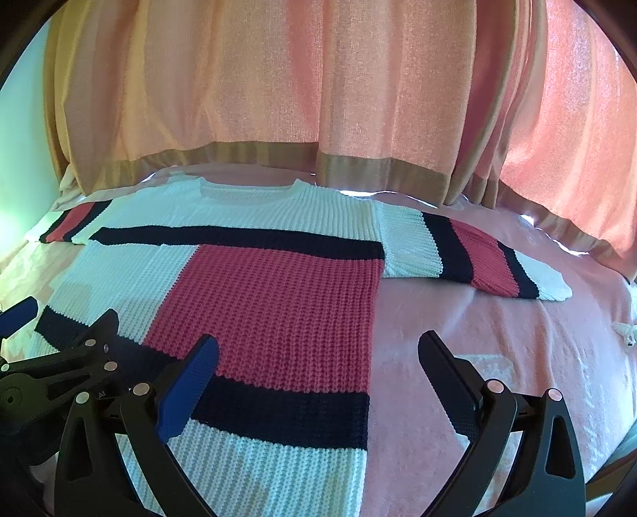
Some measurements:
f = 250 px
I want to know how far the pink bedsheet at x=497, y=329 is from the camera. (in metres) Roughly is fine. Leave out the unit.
0.25
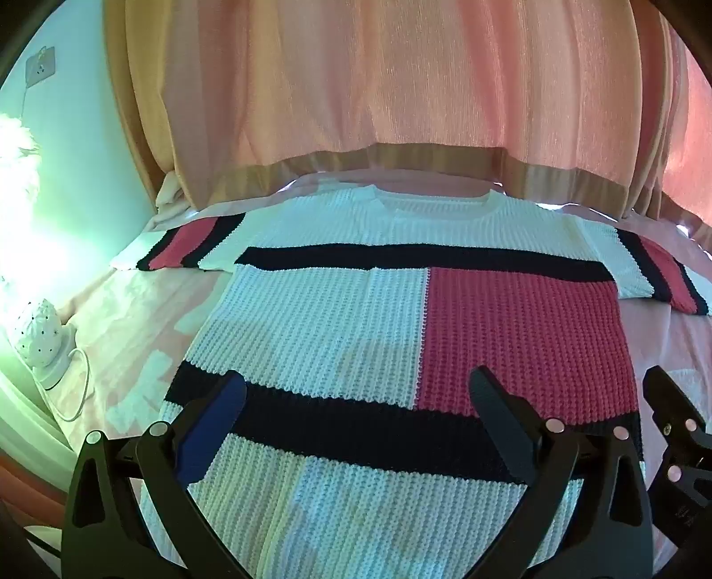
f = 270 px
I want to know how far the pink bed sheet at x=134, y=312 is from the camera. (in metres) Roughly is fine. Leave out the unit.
0.29
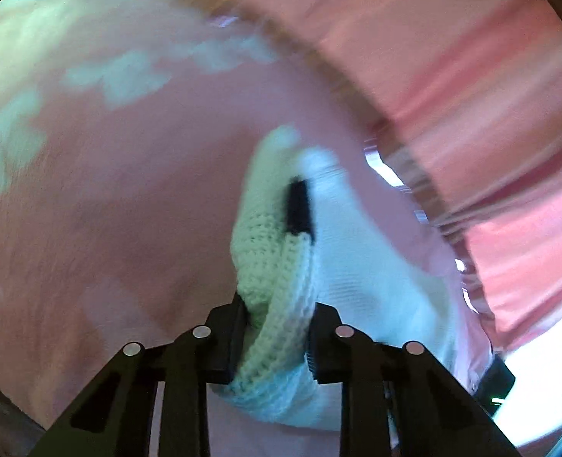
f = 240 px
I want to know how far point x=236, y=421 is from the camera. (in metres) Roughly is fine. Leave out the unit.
0.12
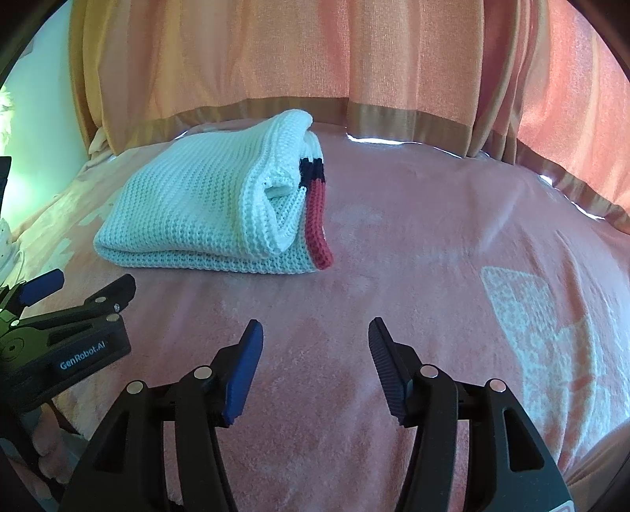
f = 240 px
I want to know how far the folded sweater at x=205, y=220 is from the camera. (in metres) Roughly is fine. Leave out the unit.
0.17
